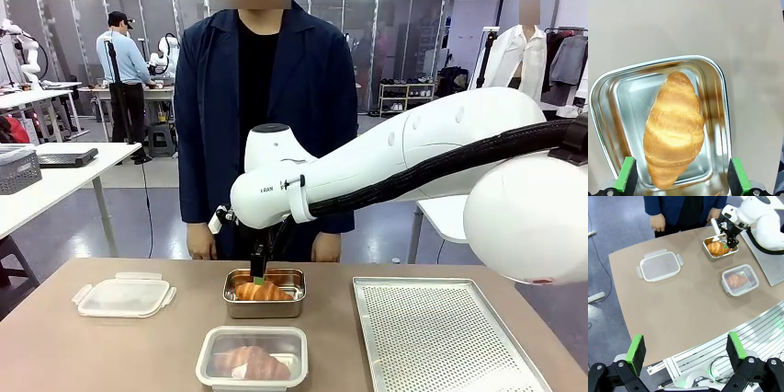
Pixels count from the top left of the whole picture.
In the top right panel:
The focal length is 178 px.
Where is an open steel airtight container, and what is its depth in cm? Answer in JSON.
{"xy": [620, 106], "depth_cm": 20.5}
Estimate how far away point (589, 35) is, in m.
0.178
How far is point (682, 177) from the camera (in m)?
0.243
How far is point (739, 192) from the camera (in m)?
0.103
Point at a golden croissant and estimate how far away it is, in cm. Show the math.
Pixel: (673, 129)
Opposite edges: (647, 121), (703, 142)
Size in pixels = √((703 − 647)² + (142 − 121)²) = 60 px
Physical size ≈ 6.5 cm
Distance from the camera = focal length × physical size / size in pixels = 178 × 6.5 / 60 = 19.3 cm
